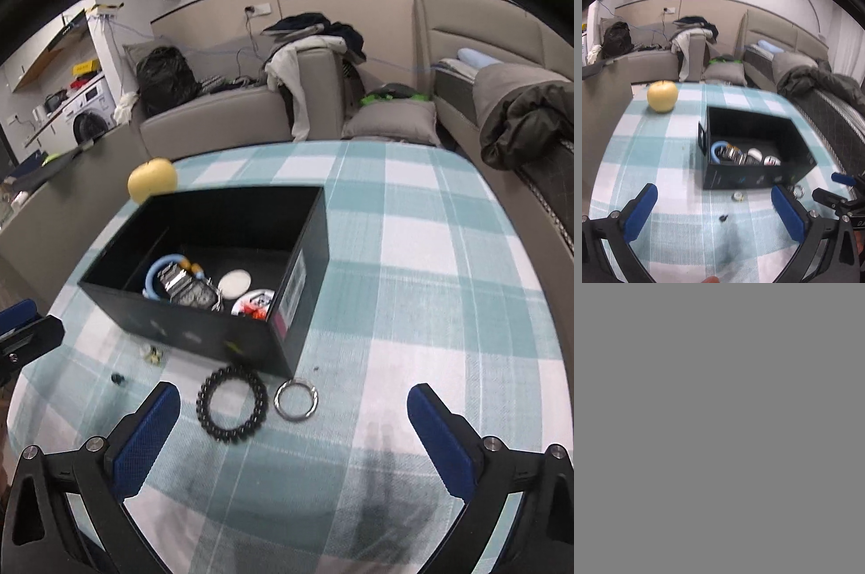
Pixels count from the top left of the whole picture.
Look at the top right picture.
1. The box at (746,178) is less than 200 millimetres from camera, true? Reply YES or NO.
YES
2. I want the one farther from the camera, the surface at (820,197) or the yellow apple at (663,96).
The yellow apple at (663,96)
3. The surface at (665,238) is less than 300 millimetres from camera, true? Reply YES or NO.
YES
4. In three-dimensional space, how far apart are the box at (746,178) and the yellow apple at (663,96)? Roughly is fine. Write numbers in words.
Two hundred thirty-three millimetres
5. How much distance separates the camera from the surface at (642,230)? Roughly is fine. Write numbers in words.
One hundred twenty-three millimetres
